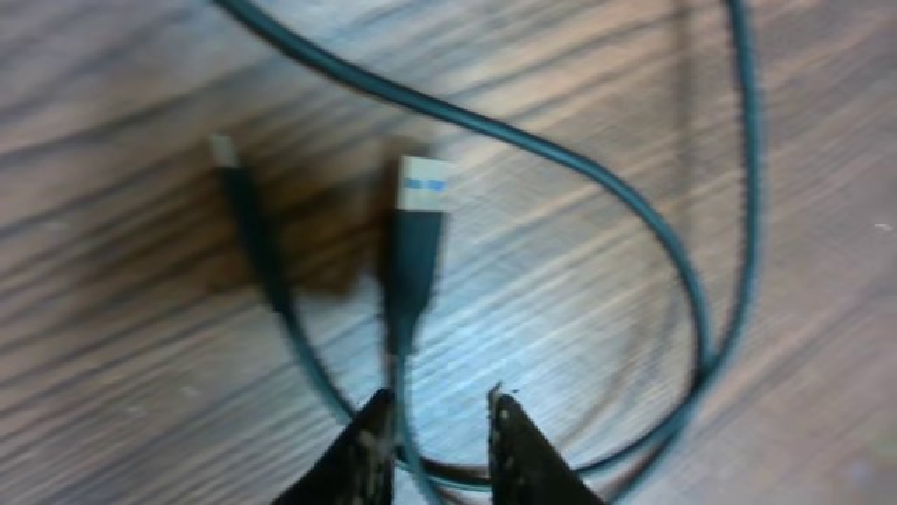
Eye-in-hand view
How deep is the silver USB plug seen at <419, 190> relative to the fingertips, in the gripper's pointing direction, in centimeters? 3.2
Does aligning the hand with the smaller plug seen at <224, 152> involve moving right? no
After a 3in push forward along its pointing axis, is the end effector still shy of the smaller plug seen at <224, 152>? no
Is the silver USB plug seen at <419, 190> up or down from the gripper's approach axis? up
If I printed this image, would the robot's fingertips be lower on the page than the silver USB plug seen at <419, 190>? yes
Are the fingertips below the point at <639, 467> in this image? no
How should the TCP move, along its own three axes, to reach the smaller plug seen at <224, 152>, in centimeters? 4.9 to the left / 4.8 up / 2.9 forward
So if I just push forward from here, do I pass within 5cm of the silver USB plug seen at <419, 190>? yes
